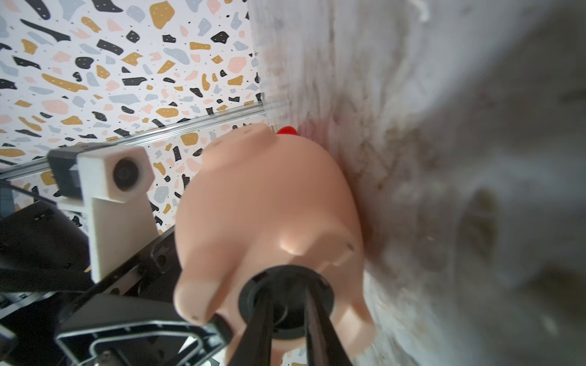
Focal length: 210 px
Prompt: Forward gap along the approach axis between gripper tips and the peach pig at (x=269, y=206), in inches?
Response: 0.3 inches

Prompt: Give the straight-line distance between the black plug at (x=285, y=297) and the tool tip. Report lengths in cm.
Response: 0.6 centimeters

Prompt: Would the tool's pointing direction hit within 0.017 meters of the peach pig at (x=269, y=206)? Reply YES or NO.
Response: NO

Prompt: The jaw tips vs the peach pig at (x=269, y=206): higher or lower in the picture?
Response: lower

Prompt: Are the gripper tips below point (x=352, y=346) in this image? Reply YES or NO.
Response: NO

